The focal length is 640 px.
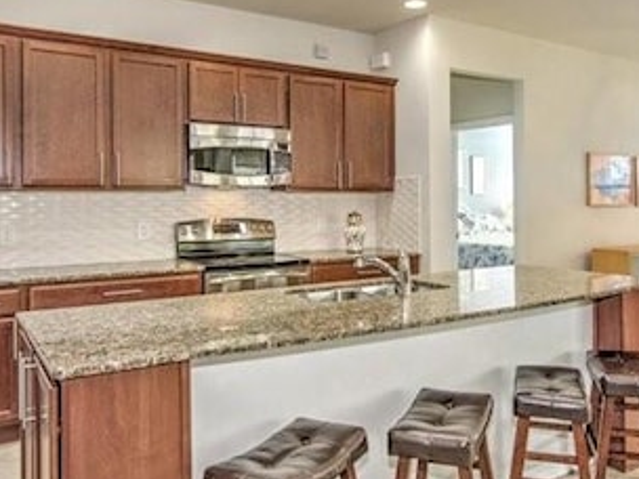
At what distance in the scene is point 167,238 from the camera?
185 inches

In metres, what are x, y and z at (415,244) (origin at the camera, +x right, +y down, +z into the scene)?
(0.79, 0.03, 5.17)

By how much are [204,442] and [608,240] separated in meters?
5.37

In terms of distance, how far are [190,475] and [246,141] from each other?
3.04 meters

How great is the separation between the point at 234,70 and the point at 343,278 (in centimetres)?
169

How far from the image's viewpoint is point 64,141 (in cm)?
400

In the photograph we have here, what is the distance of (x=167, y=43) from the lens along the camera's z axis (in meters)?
4.64

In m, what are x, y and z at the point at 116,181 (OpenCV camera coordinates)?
(-1.27, -0.38, 4.18)

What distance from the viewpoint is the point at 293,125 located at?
15.9 ft

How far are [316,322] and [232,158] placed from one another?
2.65m

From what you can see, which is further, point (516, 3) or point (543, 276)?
point (516, 3)

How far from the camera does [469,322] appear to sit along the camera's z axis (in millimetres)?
2581

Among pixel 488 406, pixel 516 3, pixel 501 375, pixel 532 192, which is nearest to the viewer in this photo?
pixel 488 406

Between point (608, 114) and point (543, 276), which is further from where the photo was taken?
point (608, 114)

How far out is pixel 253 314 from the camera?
229 cm

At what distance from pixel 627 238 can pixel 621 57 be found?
1860 mm

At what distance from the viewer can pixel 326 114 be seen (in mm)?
4990

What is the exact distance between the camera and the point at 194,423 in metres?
2.05

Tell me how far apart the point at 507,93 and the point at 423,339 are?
417 centimetres

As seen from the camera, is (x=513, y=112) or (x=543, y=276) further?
(x=513, y=112)

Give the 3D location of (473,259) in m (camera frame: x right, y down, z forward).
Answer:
(1.55, 0.19, 6.33)

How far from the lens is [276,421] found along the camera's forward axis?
2.19 meters

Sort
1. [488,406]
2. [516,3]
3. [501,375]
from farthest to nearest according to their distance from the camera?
[516,3], [501,375], [488,406]
